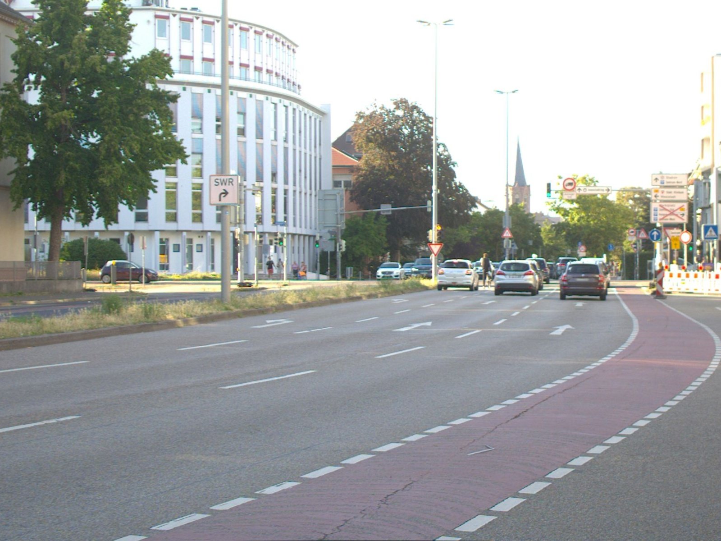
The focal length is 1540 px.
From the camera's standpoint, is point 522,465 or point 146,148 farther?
point 146,148

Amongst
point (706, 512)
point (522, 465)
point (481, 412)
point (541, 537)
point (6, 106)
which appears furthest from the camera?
point (6, 106)

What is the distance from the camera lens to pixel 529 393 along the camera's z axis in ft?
56.2

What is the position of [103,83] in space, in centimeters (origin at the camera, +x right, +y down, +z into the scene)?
(-1162, -839, 6973)

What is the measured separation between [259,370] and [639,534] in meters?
11.7

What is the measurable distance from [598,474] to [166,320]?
65.6ft

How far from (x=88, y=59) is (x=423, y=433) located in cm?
5574

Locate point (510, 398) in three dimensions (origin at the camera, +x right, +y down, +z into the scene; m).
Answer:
(1.60, 1.35, 16.50)

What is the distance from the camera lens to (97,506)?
9160mm

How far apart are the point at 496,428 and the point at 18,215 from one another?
61145 millimetres

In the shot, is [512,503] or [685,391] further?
[685,391]

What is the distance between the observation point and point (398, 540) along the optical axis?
27.0 ft

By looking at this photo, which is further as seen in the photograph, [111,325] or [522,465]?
[111,325]

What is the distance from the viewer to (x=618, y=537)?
8.47 meters

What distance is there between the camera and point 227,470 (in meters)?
10.6

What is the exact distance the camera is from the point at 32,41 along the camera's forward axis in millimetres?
66012

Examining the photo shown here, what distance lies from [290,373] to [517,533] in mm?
11013

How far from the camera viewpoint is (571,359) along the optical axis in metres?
23.0

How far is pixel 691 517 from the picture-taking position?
9131mm

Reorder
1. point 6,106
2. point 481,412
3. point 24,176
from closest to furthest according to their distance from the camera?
point 481,412, point 6,106, point 24,176

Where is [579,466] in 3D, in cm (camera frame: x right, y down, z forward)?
(159, 141, 1120)

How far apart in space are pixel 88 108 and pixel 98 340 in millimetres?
46424

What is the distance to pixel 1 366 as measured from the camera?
64.4 feet
